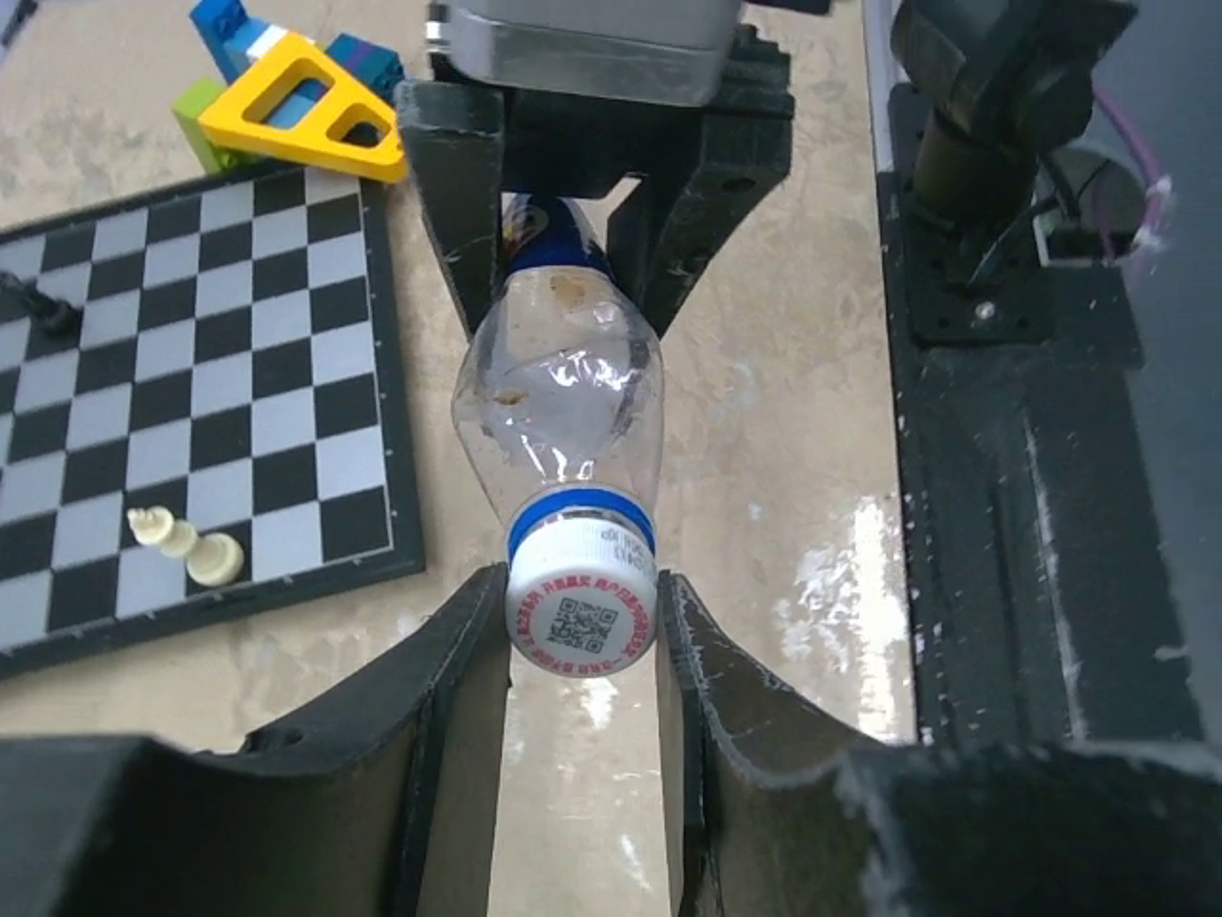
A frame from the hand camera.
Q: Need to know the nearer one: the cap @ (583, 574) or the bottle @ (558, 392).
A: The cap
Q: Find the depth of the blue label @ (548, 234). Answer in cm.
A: 21.9 cm
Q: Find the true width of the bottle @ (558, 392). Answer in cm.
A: 4.8 cm
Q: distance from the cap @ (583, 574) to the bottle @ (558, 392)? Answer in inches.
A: 1.9 in
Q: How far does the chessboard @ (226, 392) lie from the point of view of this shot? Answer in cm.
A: 41.6 cm
